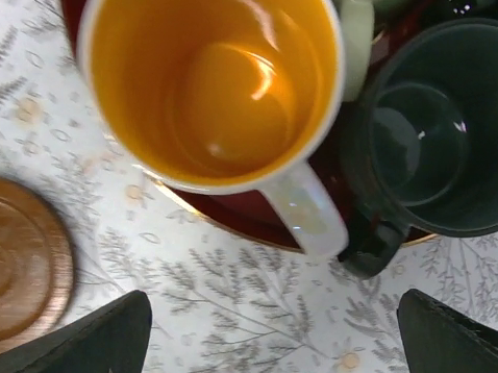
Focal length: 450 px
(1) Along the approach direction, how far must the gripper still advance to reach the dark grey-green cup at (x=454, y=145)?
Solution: 13.7 cm
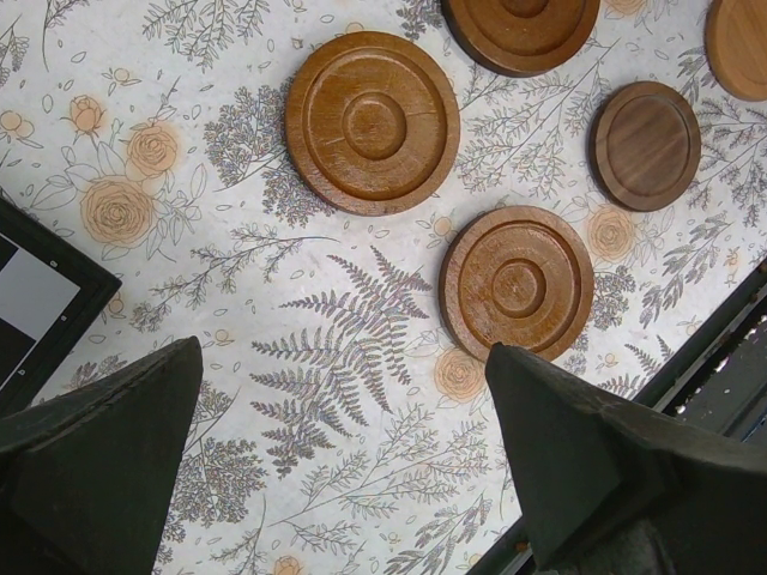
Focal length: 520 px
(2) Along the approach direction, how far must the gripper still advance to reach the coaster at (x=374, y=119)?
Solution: 20.3 cm
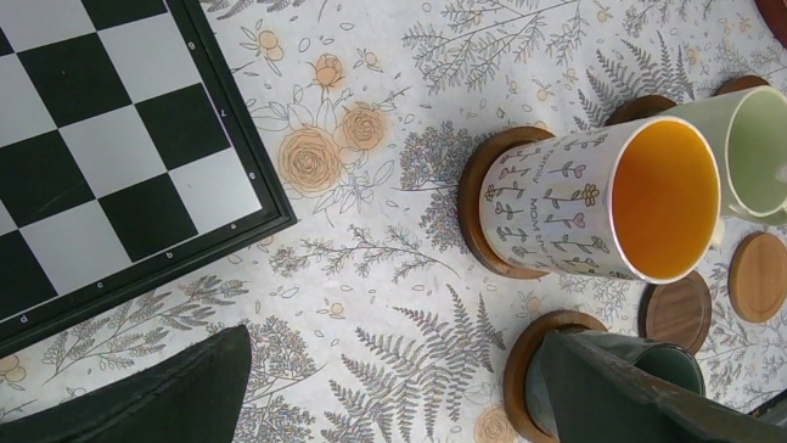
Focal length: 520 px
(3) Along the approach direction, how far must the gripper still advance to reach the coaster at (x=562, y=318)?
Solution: 15.7 cm
